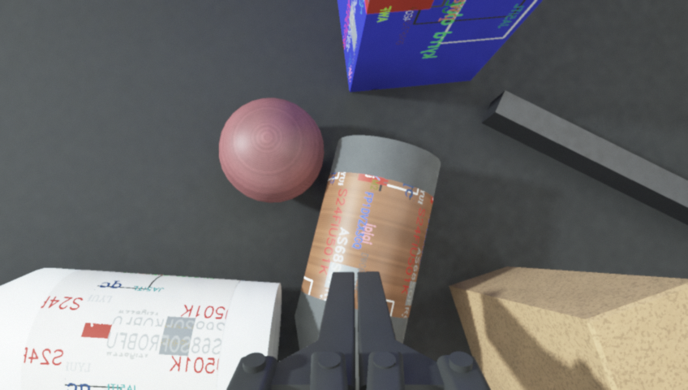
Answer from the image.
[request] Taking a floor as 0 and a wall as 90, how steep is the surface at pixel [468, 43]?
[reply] 90°
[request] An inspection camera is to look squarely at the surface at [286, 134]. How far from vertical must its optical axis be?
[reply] 22°
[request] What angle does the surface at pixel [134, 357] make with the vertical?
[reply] 86°
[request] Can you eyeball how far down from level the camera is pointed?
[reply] 81°
